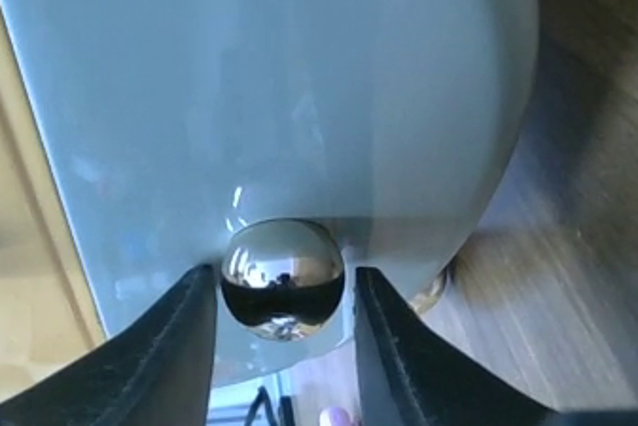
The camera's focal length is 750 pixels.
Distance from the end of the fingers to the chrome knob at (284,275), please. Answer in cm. about 1.9 cm
